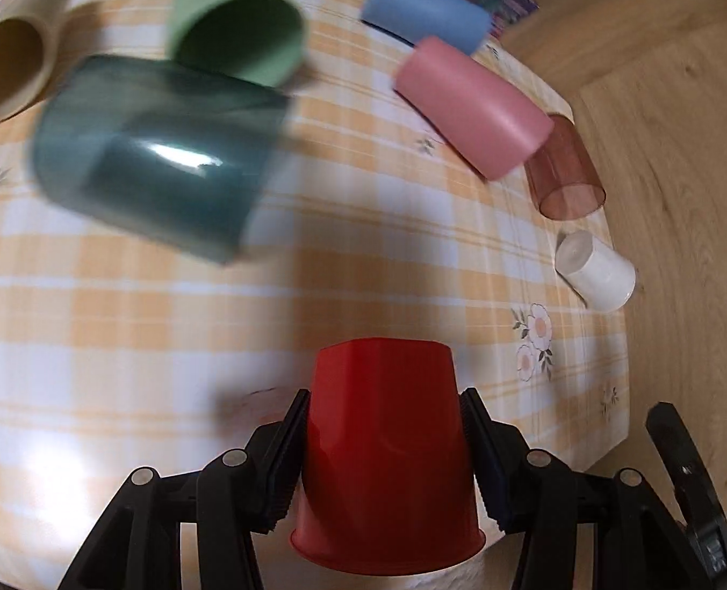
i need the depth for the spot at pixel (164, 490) The distance from the camera to the spot at pixel (164, 490) is 6 cm.
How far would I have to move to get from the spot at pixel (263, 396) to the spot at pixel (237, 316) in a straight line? From the spot at pixel (263, 396) to the spot at pixel (237, 316) it is 4 cm.
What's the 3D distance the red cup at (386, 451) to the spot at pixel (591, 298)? Measured in 3D, the distance from the red cup at (386, 451) to the spot at pixel (591, 298) is 28 cm.
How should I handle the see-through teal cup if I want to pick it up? It's lying on its side, so grip it gently around its body and keep it from rolling.
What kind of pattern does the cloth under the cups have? orange and white plaid with flowers
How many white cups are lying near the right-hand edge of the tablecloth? There is one small white cup there.
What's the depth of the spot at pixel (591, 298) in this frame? The depth of the spot at pixel (591, 298) is 26 cm.
